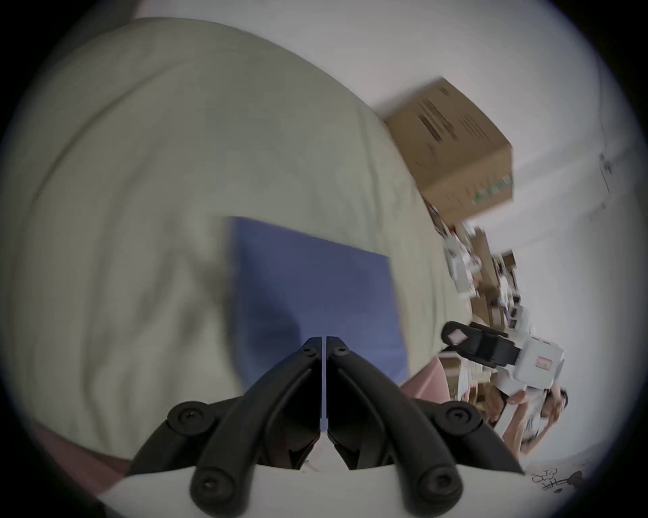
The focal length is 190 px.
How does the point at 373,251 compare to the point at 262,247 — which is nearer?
the point at 262,247

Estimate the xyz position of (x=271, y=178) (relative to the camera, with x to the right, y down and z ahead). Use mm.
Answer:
(-65, -98, 215)

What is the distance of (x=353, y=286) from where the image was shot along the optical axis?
23.2 centimetres

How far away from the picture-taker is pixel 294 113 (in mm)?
304

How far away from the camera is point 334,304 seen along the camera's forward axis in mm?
210

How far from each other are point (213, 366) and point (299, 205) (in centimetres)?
19.5

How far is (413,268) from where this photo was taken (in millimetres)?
407

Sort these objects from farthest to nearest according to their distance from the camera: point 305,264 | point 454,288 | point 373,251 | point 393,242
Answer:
point 454,288, point 393,242, point 373,251, point 305,264

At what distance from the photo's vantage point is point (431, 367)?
0.357 meters

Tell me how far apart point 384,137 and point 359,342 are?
84.7 centimetres

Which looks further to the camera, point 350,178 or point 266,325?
point 350,178

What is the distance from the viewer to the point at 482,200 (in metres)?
0.768

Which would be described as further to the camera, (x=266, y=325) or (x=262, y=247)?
(x=262, y=247)

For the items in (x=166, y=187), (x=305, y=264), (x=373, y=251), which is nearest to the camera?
(x=166, y=187)

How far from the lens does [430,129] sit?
0.707 m

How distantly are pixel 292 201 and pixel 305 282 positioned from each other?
0.333 ft

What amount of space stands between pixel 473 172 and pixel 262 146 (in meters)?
0.826

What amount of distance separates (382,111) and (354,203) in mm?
1007

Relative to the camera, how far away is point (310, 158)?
0.281m

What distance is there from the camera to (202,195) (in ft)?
0.500

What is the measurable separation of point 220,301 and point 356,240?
0.680ft

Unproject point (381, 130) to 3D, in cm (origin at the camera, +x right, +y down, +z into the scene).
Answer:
(27.5, -62.2, 75.8)

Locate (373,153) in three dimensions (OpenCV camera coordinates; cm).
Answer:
(14.5, -31.5, 50.2)
